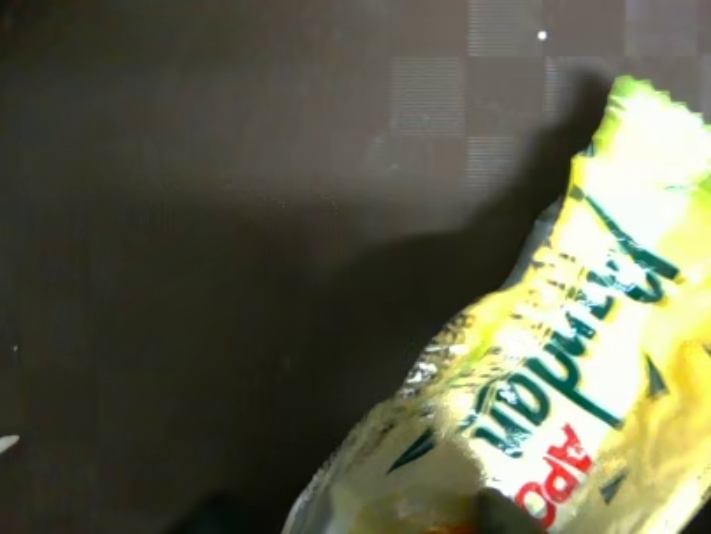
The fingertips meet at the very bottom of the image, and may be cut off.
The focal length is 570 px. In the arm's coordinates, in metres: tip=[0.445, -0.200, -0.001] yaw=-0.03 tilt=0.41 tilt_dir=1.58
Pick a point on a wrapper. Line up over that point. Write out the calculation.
Wrapper: at (594, 392)
Where the gripper would land: (344, 519)
Error right in the image ≈ 0.035 m
Error up in the image ≈ 0.024 m
Image right, in the arm's axes = (cos(yaw), sin(yaw)) = (cos(-0.03), sin(-0.03)) = (1.000, -0.030)
Image up, in the arm's axes = (-sin(yaw), cos(yaw)) = (0.030, 1.000)
Move = error right * image right + error up * image up = 0.035 * (1.000, -0.030) + 0.024 * (0.030, 1.000) = (0.036, 0.023) m
Target = tip + move = (0.445, -0.200) + (0.036, 0.023) = (0.481, -0.177) m
Distance to move = sqrt(0.036^2 + 0.023^2) = 0.043 m
Lined up to begin with (within 0.02 m)? 0.043 >= 0.02, so no
